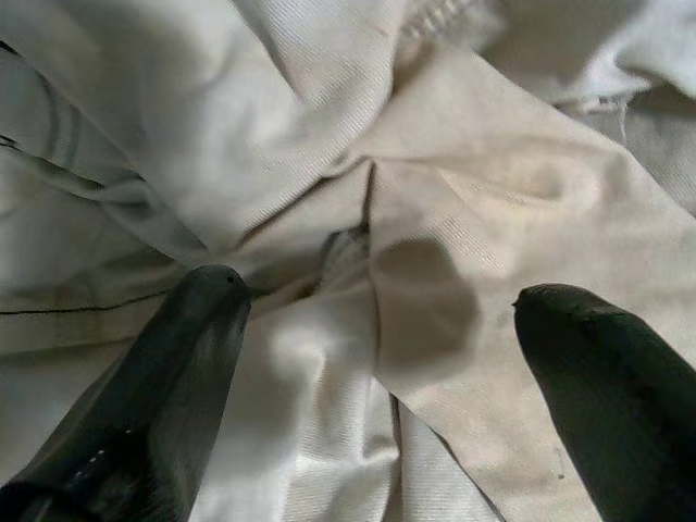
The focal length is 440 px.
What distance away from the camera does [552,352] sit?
0.286 feet

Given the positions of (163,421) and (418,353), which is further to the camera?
(418,353)

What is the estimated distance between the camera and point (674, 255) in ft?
0.424

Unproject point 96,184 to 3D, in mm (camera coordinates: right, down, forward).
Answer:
(-68, -19, 119)

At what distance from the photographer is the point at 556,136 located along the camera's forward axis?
0.413 feet

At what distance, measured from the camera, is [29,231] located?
0.122m

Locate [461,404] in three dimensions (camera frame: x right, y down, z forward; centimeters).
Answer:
(3.1, 4.1, 12.1)

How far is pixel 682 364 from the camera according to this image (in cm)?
6.7

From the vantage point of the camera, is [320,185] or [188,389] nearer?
[188,389]

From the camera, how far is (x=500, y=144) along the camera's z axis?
126 mm

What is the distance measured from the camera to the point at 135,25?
98mm

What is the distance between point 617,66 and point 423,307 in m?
0.080

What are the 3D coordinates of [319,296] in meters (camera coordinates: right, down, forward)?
(-0.008, 0.011, 0.124)

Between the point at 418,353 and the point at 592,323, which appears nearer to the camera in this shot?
the point at 592,323

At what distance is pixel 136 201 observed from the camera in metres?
0.121

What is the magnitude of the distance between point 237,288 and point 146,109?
5.2cm

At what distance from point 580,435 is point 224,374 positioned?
2.60 inches

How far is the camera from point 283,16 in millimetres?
98

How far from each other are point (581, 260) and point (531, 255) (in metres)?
0.016

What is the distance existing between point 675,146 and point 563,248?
0.043 metres

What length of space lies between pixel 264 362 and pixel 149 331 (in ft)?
0.145
